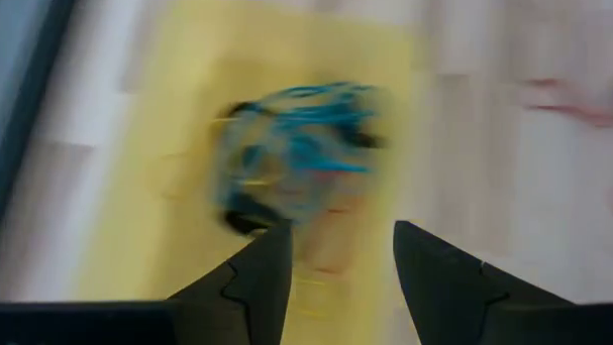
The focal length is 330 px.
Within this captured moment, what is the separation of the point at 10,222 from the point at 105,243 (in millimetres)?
85

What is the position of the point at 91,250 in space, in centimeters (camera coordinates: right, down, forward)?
(-17.3, 6.3, 26.3)

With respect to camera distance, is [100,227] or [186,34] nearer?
[100,227]

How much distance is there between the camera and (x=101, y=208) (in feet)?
0.88

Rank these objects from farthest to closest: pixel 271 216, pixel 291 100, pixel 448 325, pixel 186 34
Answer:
pixel 186 34, pixel 291 100, pixel 271 216, pixel 448 325

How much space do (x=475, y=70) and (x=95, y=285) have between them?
1.198 feet

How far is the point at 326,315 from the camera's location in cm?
25.0

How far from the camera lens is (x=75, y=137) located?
28.6 centimetres

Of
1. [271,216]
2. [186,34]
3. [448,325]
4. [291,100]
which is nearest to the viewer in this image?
[448,325]

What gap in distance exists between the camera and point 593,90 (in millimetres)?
284

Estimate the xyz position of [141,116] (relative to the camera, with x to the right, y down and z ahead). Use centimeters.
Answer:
(-14.3, -4.8, 28.6)

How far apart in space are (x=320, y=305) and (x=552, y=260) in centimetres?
19.0

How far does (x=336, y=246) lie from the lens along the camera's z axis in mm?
259

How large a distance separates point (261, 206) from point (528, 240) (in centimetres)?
21.8

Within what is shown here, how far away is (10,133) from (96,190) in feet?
0.27

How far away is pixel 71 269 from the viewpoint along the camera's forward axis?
0.858ft

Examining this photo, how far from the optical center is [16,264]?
0.26 m

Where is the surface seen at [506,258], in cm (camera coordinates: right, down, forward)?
(16.1, 6.9, 25.6)

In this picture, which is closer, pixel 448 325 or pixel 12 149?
pixel 448 325

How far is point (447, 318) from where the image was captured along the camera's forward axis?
0.07 m

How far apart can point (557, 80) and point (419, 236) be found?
0.29 metres

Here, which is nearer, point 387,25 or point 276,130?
point 276,130

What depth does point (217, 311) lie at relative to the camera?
0.149 feet
